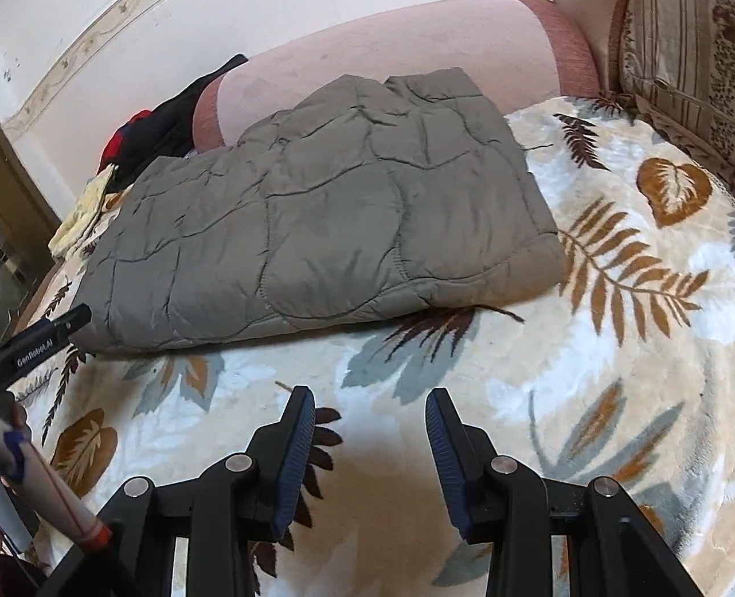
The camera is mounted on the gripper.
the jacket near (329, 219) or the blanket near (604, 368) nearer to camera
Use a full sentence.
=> Depth-wise, of the jacket near (329, 219) and the blanket near (604, 368), the nearer is the blanket.
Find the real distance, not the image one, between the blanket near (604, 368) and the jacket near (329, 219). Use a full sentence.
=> Going straight from the blanket near (604, 368) to the jacket near (329, 219) covers 0.202 m.
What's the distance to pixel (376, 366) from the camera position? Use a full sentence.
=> The z-distance from the camera to pixel (376, 366) is 0.237 m.
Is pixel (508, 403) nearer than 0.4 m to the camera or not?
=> Yes
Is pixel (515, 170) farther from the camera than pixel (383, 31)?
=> No
